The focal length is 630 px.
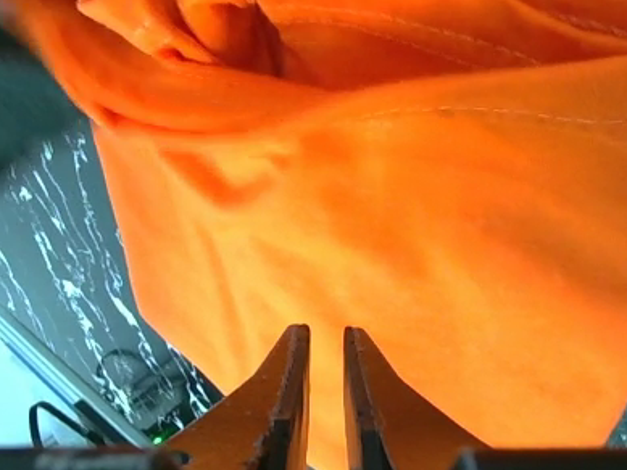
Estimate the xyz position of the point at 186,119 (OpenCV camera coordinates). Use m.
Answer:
(-0.031, -0.028, 0.157)

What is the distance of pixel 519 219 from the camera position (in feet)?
0.45

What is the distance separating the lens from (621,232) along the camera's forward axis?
0.402 ft

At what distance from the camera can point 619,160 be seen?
115 millimetres

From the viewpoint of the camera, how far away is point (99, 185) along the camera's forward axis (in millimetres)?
322

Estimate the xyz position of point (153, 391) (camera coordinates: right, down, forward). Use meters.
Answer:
(-0.112, 0.111, 0.445)

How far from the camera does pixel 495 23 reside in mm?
120

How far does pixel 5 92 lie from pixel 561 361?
16.6cm

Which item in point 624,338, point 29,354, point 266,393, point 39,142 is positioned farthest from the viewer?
point 29,354

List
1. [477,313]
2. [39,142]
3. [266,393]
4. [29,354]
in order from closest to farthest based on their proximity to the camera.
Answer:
[266,393], [477,313], [39,142], [29,354]

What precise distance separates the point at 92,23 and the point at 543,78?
119 mm

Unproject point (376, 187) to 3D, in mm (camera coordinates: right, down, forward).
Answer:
(16, -12, 160)

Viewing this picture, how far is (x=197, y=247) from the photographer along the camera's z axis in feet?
0.80

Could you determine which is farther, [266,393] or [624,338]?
[624,338]

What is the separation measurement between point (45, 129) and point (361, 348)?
0.12 m

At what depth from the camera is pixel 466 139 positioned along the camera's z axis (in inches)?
5.28

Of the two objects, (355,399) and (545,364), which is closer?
(355,399)

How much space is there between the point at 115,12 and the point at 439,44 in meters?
0.08

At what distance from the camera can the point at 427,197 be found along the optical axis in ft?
0.50

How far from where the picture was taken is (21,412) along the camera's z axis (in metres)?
0.88

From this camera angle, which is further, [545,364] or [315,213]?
[315,213]

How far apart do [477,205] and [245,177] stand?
75mm

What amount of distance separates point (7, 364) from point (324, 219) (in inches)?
30.55
